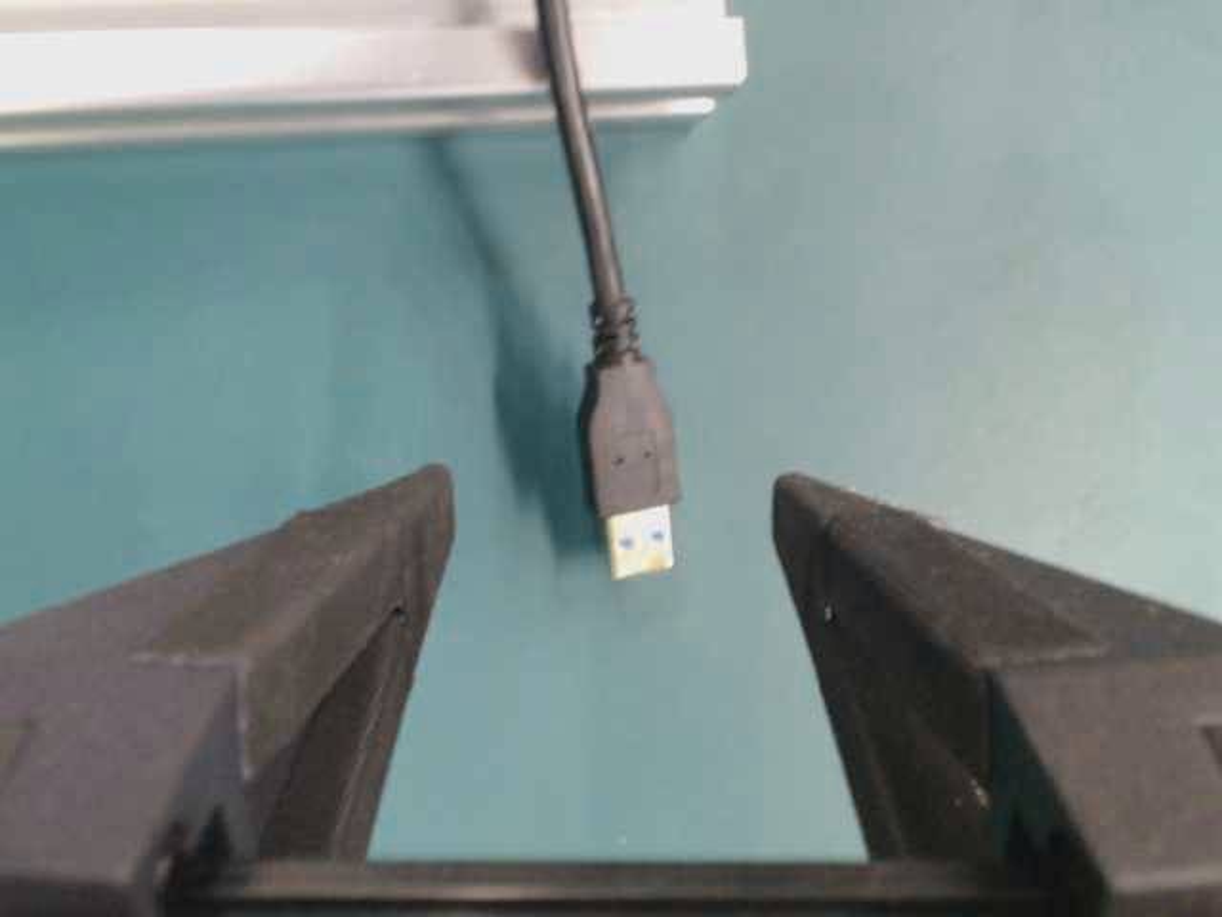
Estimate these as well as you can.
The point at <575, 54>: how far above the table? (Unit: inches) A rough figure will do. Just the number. 1
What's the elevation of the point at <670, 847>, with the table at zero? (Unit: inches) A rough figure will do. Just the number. 0
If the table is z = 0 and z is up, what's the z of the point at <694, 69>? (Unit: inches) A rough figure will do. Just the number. 1
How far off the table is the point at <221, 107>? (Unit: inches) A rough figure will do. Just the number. 1
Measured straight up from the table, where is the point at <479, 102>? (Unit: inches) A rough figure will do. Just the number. 1
